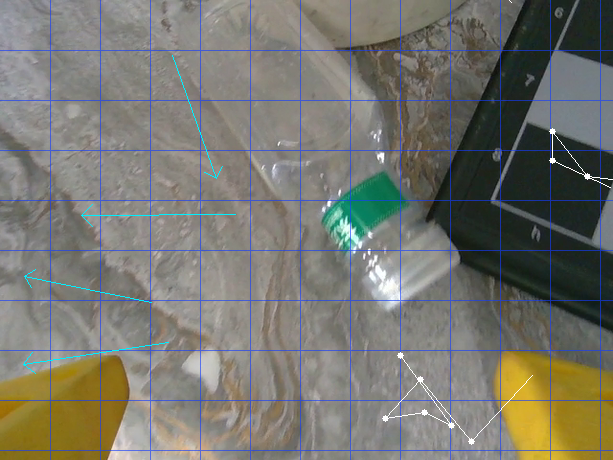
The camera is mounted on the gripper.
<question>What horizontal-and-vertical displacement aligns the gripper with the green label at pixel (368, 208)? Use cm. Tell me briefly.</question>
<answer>2 cm right and 2 cm up should do it.</answer>
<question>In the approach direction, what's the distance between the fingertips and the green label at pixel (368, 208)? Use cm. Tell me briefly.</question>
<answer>7 cm forward.</answer>
